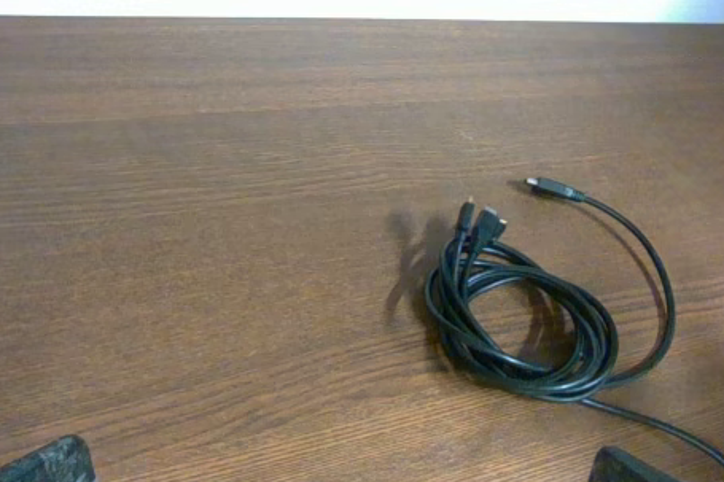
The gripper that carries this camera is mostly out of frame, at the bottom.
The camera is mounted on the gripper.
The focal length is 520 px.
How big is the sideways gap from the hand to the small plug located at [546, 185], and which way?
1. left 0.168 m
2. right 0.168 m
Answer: 2
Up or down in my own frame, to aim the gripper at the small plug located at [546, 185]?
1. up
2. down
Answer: 2
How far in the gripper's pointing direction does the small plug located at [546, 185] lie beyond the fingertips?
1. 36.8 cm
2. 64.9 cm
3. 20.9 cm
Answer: 1
